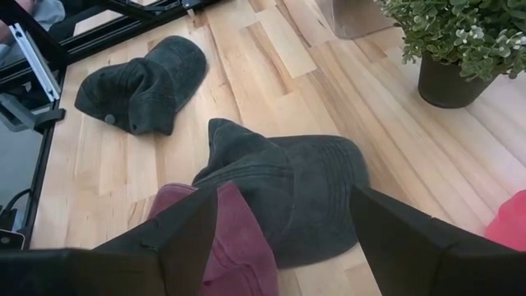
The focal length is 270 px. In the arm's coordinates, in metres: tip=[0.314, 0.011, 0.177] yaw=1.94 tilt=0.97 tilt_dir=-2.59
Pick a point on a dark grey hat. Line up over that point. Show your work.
Dark grey hat: pixel (294, 173)
Going straight down, the gripper lands at: (320, 272)
Offset right in the picture: about -0.014 m
Offset up in the picture: about 0.087 m
Picture right, in the arm's axes = (cos(yaw), sin(yaw)) = (cos(1.94), sin(1.94)) = (-0.361, 0.933)
Picture up, in the arm's axes = (-sin(yaw), cos(yaw)) = (-0.933, -0.361)
Move = offset right * picture right + offset up * picture up = -0.014 * (-0.361, 0.933) + 0.087 * (-0.933, -0.361) = (-0.076, -0.044) m
Target = tip + move = (0.314, 0.011) + (-0.076, -0.044) = (0.238, -0.033) m
Length of the move = sqrt((-0.076)^2 + (-0.044)^2) = 0.088 m
Lined up before the move (within 0.02 m)? 0.088 >= 0.02, so no
